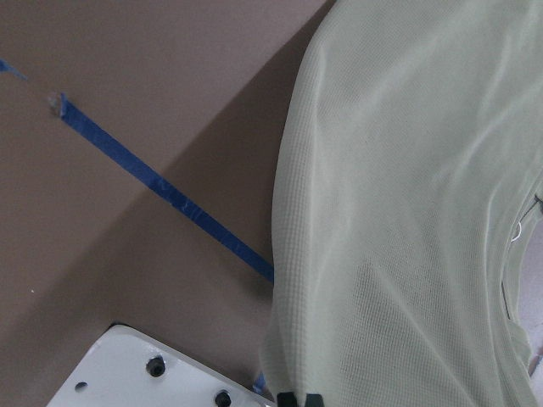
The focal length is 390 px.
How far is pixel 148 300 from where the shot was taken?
0.828ft

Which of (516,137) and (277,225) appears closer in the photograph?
(277,225)

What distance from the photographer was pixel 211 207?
26.1cm

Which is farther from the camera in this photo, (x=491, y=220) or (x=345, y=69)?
(x=491, y=220)

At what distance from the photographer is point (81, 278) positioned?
231 mm

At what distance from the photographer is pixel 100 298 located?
0.781 feet

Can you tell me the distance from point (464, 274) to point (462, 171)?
0.096 meters

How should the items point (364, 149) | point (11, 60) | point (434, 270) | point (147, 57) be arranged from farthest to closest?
point (434, 270), point (364, 149), point (147, 57), point (11, 60)

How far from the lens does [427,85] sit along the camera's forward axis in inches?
13.06

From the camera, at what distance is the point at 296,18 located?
26.7cm

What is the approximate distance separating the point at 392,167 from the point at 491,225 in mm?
159

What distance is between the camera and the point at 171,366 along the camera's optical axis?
0.255m

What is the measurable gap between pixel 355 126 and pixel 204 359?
0.200 m

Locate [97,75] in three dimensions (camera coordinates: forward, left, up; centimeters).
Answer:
(21.5, 9.5, 7.1)

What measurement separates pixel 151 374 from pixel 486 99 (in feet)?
1.209

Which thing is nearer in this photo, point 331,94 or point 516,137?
point 331,94

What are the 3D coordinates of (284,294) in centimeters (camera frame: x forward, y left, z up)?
(18.5, -0.6, -4.2)

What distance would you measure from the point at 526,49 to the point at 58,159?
42.6 cm

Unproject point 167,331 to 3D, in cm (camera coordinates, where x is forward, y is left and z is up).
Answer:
(26.2, 6.9, -8.4)

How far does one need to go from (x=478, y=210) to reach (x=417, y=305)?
0.416 ft

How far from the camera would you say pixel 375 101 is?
299 mm

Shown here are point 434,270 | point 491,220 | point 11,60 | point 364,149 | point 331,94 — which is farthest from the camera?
point 491,220

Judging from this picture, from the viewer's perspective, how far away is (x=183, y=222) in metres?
0.253
